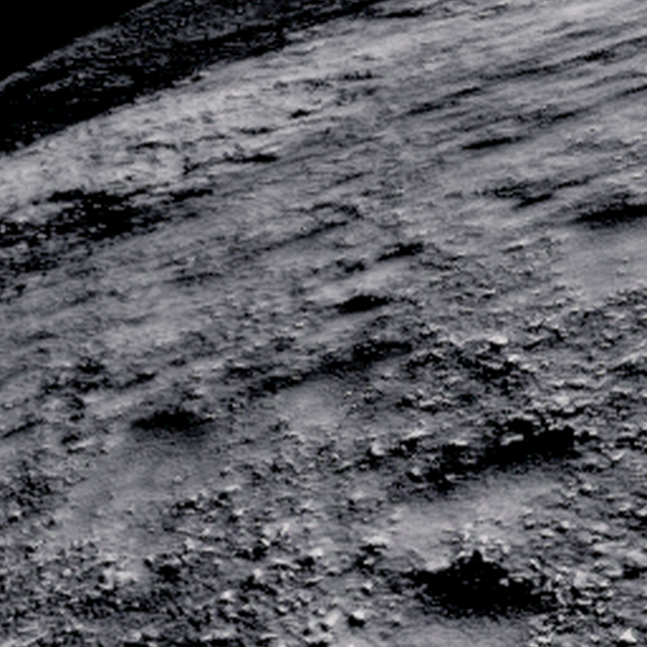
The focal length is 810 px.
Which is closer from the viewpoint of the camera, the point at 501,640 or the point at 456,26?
the point at 501,640

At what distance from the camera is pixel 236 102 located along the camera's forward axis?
953 inches

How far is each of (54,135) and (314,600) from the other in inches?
1279

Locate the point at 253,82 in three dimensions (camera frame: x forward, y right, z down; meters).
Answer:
(26.59, -1.85, -6.88)

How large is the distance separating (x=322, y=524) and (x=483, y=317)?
225 centimetres

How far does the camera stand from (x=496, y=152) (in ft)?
32.8

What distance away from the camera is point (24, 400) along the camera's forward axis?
30.4ft

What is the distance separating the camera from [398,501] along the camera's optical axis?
438 centimetres

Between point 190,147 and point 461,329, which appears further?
point 190,147

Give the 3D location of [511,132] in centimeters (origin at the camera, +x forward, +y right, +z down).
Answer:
(1060, 242, -231)

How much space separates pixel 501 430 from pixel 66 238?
14.6 m

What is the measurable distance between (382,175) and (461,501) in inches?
307

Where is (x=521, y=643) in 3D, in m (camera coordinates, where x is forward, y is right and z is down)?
(3.07, 0.81, 1.31)

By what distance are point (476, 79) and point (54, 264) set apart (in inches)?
325

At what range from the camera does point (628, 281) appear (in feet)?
18.0

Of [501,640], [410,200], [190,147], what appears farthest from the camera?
[190,147]

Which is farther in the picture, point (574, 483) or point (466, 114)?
point (466, 114)

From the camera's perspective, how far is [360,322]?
6982 millimetres

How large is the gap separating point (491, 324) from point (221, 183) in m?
11.2

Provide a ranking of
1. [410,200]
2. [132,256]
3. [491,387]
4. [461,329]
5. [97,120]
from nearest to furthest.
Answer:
[491,387] → [461,329] → [410,200] → [132,256] → [97,120]

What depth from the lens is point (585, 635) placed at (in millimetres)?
2957

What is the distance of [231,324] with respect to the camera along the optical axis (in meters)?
8.41

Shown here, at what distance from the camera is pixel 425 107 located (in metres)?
14.7
